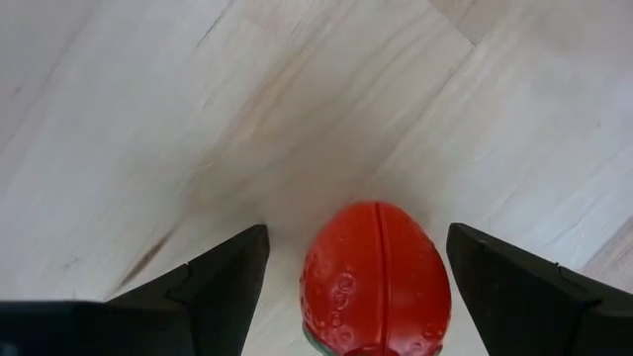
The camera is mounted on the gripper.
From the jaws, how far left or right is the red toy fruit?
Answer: right: 0.4 cm
